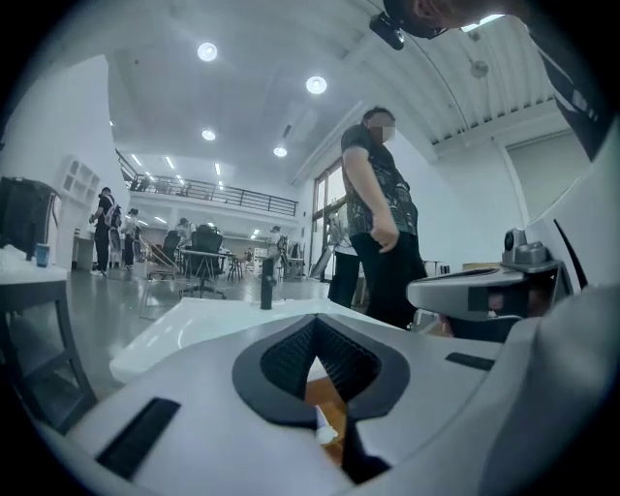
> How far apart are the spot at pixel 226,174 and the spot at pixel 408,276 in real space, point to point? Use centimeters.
725.2 centimeters
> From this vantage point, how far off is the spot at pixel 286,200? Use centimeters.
676.2 centimeters
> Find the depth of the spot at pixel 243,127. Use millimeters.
4264 millimeters
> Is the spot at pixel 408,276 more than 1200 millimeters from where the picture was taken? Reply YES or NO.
NO
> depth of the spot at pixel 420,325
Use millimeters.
1305 millimeters
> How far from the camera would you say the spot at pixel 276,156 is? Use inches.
226.2 inches
